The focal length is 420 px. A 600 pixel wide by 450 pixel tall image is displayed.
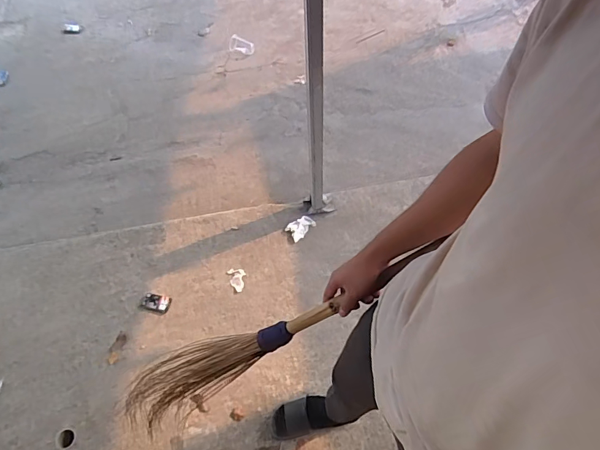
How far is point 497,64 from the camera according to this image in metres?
2.168

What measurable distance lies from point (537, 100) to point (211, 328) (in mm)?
1362

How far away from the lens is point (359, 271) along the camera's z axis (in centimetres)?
67.5

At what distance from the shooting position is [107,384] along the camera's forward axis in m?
1.392

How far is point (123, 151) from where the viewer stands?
1.968m

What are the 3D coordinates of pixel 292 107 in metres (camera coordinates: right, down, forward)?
(-0.037, -0.584, 2.073)

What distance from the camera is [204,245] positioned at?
64.55 inches

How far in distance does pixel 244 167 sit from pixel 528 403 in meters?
1.733

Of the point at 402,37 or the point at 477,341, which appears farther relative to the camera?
the point at 402,37

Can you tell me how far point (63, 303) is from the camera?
154.4 cm

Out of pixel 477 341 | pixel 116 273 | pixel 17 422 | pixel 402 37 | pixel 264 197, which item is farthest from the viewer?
pixel 402 37

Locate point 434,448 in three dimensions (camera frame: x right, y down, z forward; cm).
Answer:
(12.5, 20.9, 38.7)

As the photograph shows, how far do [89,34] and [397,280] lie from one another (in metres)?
2.570

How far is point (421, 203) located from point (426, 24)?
2243 millimetres

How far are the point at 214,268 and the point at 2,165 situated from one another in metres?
1.208

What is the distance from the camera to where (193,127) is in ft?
6.697

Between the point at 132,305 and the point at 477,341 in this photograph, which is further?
the point at 132,305

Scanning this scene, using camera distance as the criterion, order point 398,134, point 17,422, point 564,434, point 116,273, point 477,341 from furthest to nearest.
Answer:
point 398,134, point 116,273, point 17,422, point 477,341, point 564,434

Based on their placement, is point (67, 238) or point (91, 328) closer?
point (91, 328)

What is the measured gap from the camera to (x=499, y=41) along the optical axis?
2.298 metres

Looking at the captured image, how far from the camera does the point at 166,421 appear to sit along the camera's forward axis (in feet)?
4.319

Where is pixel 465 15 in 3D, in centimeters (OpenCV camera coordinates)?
(99.0, -125.6, 249.3)

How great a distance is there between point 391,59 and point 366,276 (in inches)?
76.05
